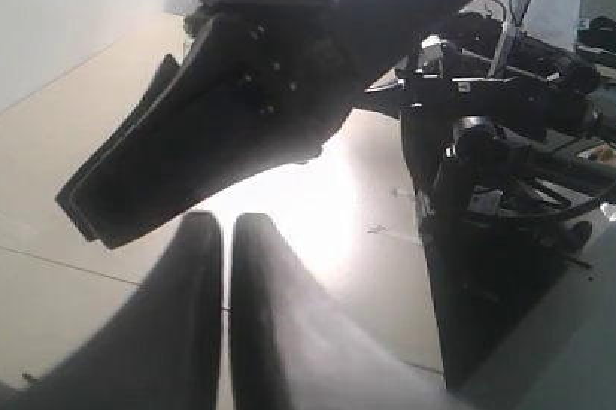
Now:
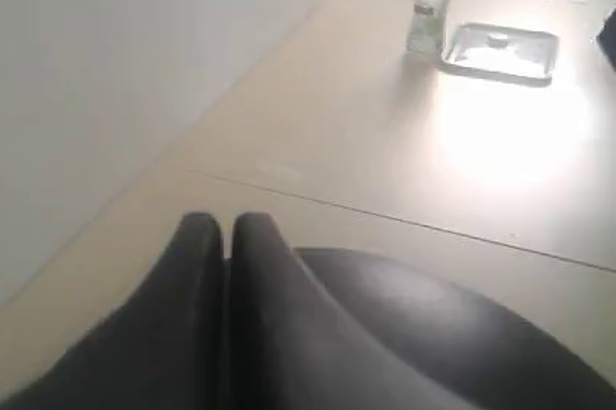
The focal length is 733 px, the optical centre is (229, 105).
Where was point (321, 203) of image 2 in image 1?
[48, 263]
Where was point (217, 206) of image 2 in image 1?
out of view
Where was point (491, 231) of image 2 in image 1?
hidden
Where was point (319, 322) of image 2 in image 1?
on the gripper
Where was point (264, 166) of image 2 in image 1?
out of view
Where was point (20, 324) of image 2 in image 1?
out of view
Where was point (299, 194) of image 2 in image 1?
[23, 251]
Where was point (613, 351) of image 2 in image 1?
out of view
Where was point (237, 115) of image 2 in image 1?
out of view
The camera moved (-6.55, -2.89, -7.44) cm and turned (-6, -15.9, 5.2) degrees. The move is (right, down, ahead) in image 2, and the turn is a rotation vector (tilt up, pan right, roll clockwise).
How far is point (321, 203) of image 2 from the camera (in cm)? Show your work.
In image 1: (48, 263)
Lens distortion: small
Corrected for the turn = (48, 263) rotated by (6, 15.9, -5.2) degrees = (267, 187)
Shift in x = 267 - 321 = -54 px
Pixels from centre = 267 - 229 = 38 px
Depth = (focal length × move right - pixels from centre × move ahead) / shift = (733 × (-6.55) - 38 × (-7.44)) / (-54) = (-4801.15 - (-282.72)) / (-54) = -4518.43 / (-54) = 83.7 cm
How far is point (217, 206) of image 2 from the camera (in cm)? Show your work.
In image 1: out of view, so can't triangulate
Depth by eye ≈ 83.0 cm
